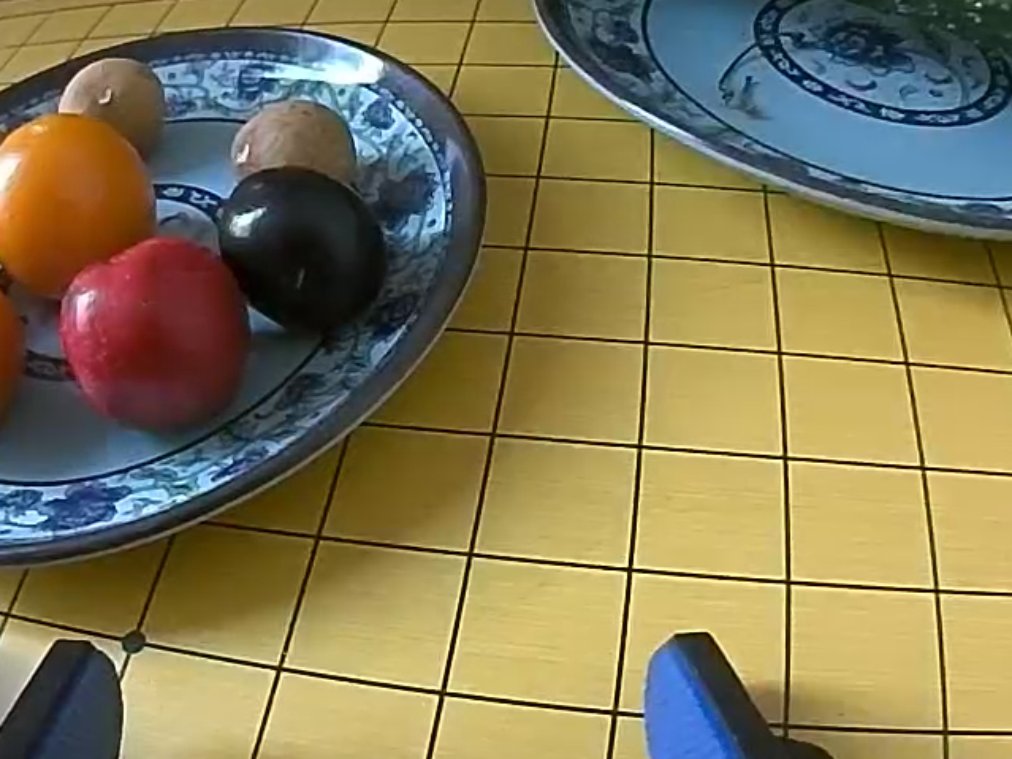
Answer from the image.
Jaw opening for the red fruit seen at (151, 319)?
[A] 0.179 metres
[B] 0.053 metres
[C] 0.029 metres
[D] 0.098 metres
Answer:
[C] 0.029 metres
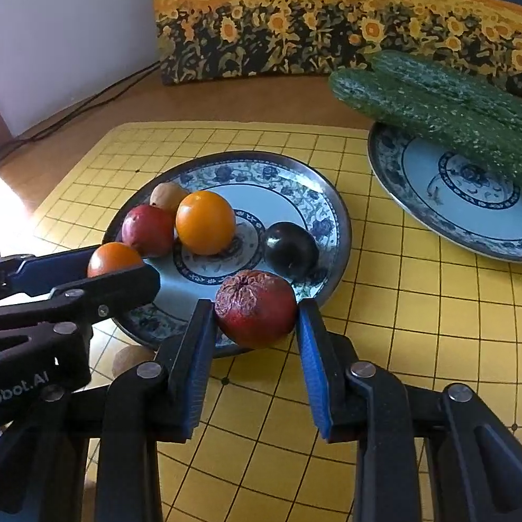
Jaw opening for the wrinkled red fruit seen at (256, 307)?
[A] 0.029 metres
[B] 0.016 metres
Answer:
[A] 0.029 metres
